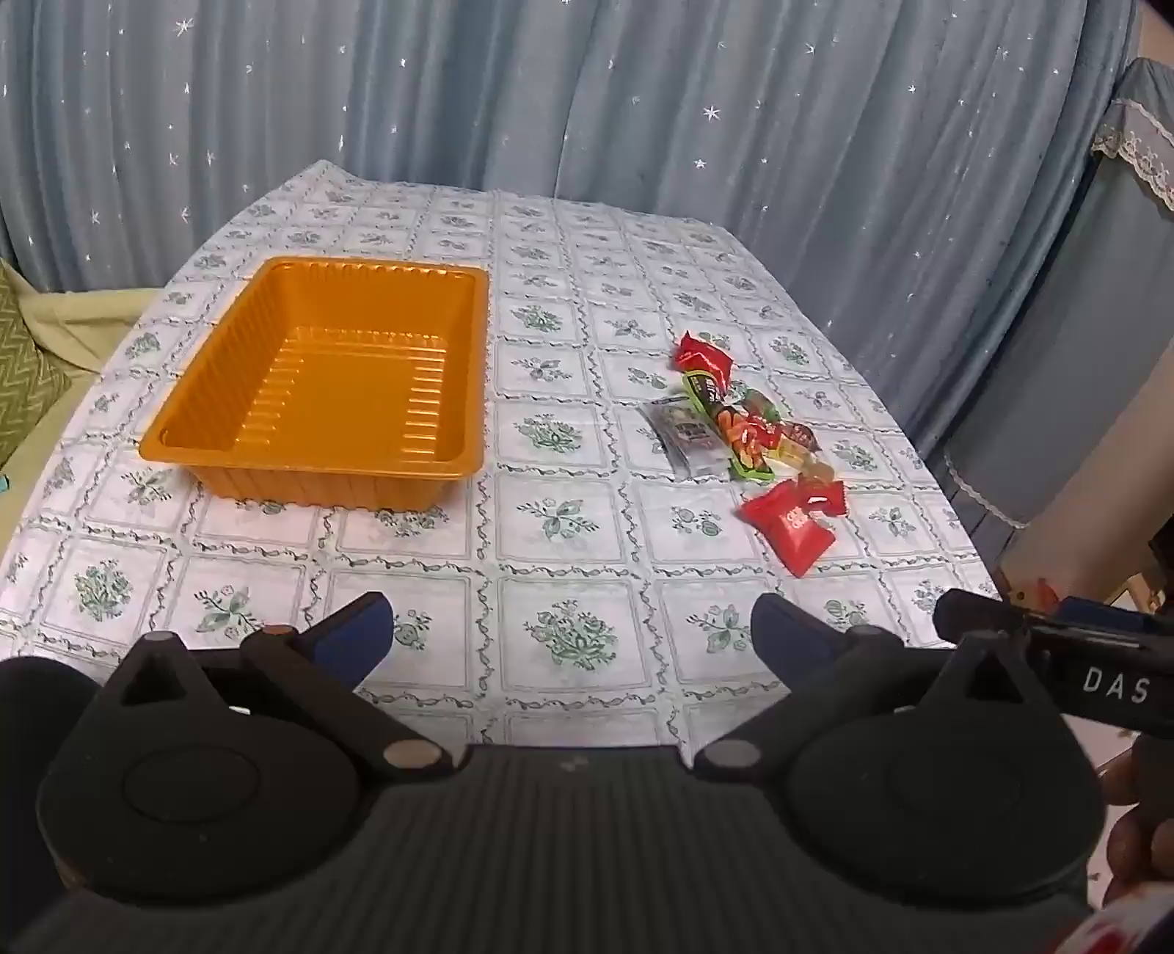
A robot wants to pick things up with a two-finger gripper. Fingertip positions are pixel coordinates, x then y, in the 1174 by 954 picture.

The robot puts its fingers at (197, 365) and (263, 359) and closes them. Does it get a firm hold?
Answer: Yes

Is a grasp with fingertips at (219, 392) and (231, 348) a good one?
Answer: No

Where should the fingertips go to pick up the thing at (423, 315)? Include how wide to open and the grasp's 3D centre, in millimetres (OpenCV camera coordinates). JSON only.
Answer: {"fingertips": [[446, 360], [503, 376]], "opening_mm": 49, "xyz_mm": [-77, -76, 423]}

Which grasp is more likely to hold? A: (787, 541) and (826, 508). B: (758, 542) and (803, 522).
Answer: B

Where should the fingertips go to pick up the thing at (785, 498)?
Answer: [[734, 510], [834, 553]]

